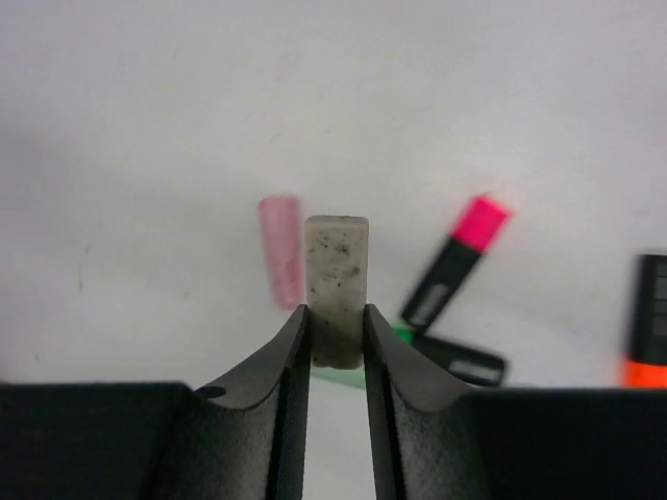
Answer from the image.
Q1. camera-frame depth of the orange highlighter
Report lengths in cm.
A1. 27

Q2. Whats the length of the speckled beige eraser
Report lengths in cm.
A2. 5

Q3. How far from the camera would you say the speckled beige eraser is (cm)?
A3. 13

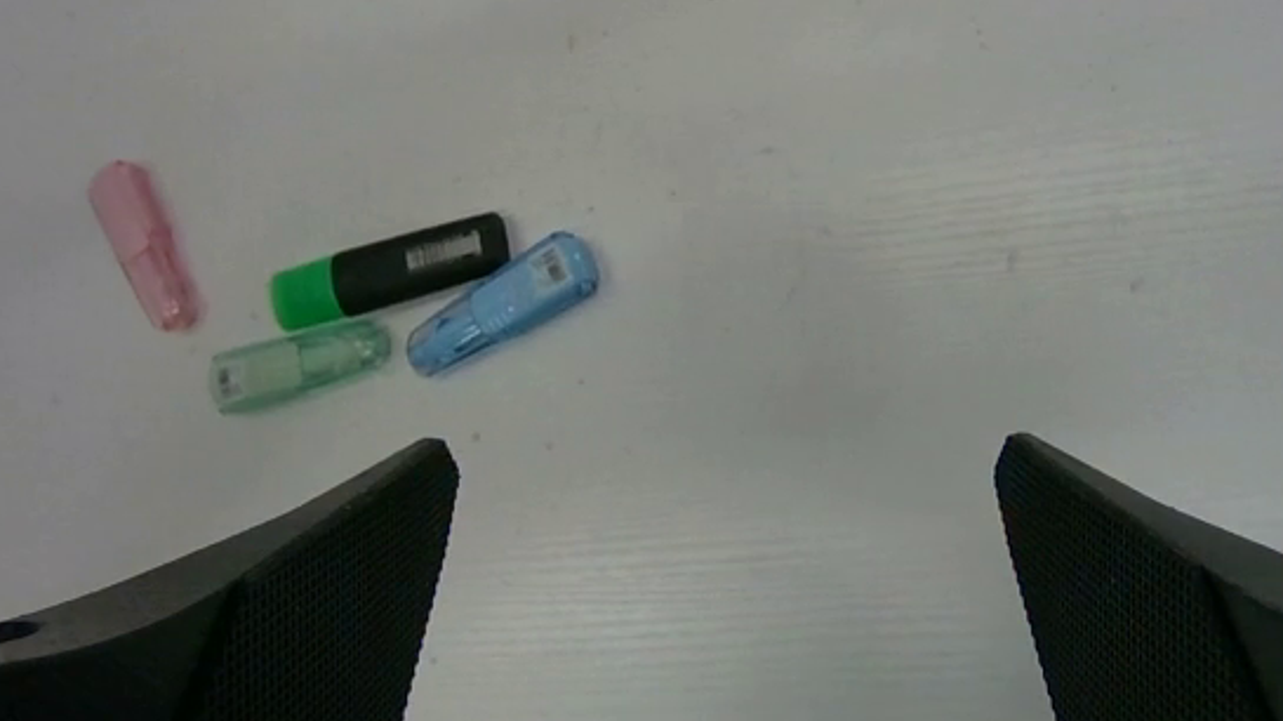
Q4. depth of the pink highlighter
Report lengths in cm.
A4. 41

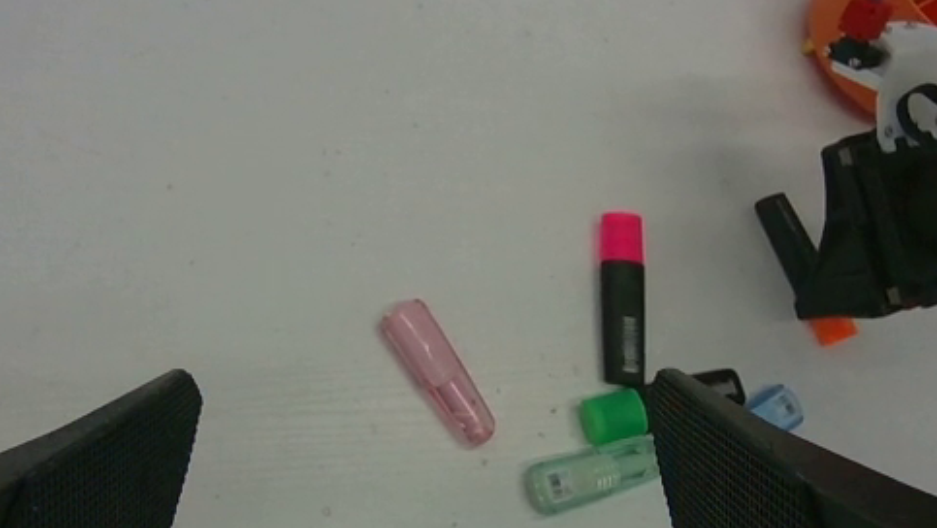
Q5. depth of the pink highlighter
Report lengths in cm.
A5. 40

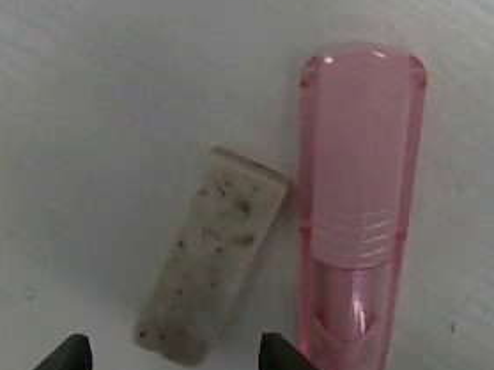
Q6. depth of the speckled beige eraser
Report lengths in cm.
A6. 16

